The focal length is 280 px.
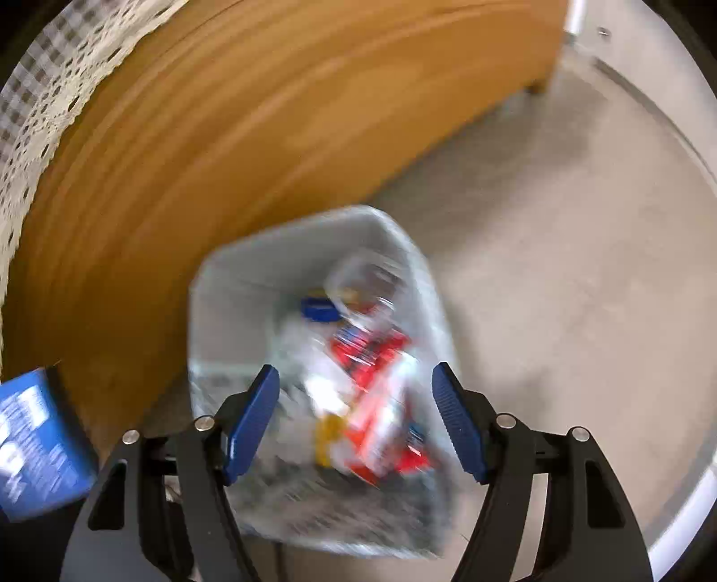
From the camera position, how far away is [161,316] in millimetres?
253

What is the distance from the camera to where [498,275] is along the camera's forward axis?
1.126 feet

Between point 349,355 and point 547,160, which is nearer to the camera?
point 349,355

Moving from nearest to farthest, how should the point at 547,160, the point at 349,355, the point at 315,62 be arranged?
1. the point at 315,62
2. the point at 349,355
3. the point at 547,160

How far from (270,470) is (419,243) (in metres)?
0.347

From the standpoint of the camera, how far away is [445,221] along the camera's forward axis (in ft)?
1.233

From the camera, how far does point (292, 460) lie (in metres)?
0.276

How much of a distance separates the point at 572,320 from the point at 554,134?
1.185 ft

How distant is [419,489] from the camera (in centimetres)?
23.4

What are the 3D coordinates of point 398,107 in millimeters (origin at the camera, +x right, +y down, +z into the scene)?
(44, -201, 237)

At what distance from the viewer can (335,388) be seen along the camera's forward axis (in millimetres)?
298

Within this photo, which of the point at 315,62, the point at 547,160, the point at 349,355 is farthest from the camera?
the point at 547,160

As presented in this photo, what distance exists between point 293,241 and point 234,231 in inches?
2.62

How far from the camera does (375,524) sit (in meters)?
0.182

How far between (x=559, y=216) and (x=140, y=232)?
52.3 centimetres

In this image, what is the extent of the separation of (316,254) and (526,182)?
360 mm

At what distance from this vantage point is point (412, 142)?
29.9 cm

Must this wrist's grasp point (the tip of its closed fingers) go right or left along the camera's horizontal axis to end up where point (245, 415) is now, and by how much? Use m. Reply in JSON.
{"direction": "left", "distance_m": 0.035}

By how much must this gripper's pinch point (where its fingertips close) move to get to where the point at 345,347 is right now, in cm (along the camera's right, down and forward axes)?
(-1.3, 1.7, 17.2)

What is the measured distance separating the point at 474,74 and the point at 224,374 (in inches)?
17.92

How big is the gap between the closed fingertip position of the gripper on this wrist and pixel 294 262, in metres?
0.171

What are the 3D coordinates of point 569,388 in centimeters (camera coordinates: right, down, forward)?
(29.6, 12.5, 28.5)

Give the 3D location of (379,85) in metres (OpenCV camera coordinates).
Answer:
(0.021, -0.196, 0.199)

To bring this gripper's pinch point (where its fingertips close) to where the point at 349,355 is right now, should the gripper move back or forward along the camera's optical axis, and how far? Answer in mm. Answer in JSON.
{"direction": "forward", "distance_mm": 169}

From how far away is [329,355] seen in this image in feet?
1.005

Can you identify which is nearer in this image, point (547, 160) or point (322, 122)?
point (322, 122)

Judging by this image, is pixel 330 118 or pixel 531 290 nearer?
pixel 330 118
